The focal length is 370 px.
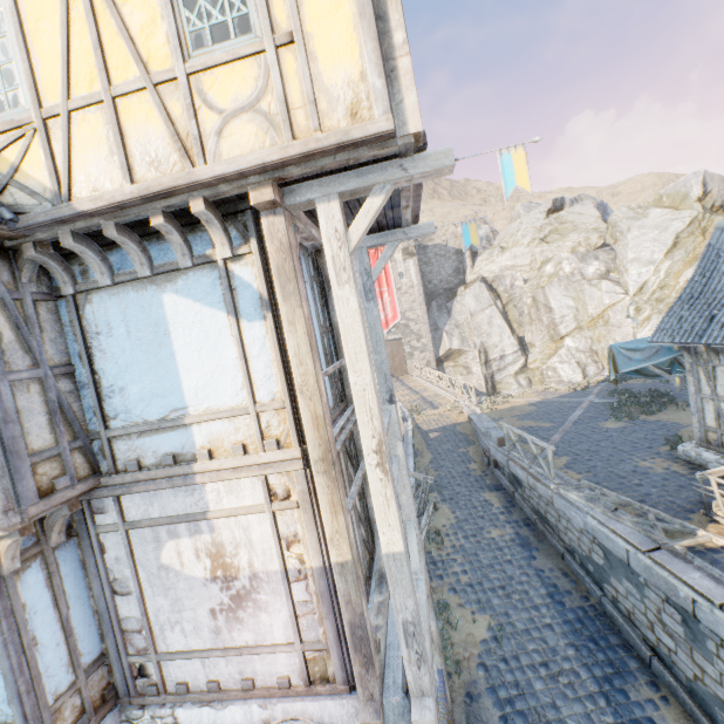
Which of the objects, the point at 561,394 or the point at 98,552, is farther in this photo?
the point at 561,394

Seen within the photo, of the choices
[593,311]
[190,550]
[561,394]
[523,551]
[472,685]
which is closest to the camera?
[190,550]

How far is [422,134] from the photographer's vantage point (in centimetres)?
349

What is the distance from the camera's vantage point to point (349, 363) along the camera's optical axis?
4.03 metres

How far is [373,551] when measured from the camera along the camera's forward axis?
7.25 meters

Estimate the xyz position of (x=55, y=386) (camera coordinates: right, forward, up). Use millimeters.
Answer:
(-3581, 4362, -281)

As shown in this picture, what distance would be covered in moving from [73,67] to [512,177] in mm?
4482

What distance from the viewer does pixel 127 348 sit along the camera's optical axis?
14.9ft

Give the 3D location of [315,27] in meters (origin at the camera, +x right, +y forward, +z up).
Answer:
(-0.42, 3.36, 3.00)

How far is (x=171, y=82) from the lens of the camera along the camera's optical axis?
11.7 feet

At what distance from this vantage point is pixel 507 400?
21.2 m

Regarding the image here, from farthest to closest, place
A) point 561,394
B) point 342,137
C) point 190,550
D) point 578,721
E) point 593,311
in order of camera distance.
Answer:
point 593,311, point 561,394, point 578,721, point 190,550, point 342,137

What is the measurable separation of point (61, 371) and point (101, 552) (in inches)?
93.6

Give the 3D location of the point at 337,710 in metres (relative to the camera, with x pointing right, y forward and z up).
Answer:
(-0.29, 4.47, -4.15)

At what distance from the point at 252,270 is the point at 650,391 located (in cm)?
1934

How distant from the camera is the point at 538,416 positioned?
17.3m

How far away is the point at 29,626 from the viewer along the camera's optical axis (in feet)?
13.9

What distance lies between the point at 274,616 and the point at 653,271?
34273 millimetres

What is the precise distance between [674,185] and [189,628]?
40973 mm

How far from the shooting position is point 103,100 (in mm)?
3627

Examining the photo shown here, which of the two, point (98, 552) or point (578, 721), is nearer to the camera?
point (98, 552)

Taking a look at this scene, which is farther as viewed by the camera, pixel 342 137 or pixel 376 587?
pixel 376 587

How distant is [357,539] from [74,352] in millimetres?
4960
